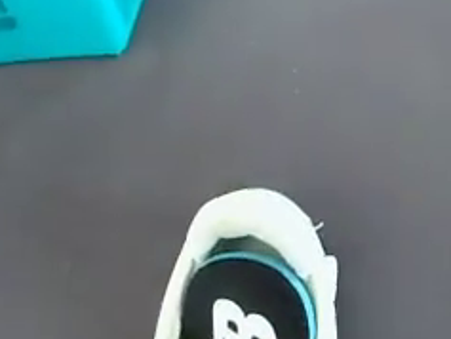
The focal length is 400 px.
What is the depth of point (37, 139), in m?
0.28
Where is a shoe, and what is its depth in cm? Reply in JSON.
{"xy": [248, 303], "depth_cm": 15.3}
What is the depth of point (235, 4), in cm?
30.7
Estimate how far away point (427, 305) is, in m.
0.24
